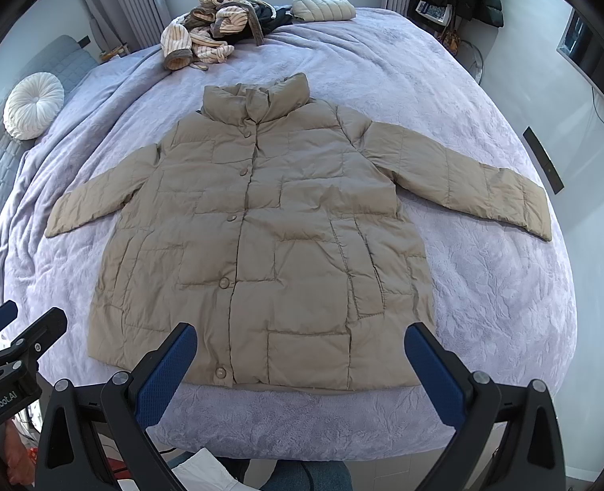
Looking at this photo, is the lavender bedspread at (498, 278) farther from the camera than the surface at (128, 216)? no
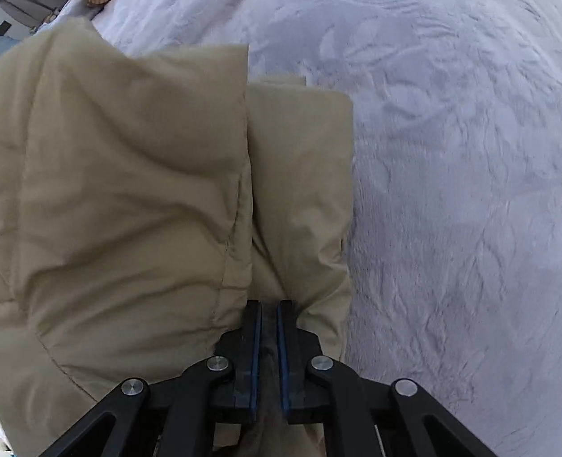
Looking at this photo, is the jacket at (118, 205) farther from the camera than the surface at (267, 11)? no
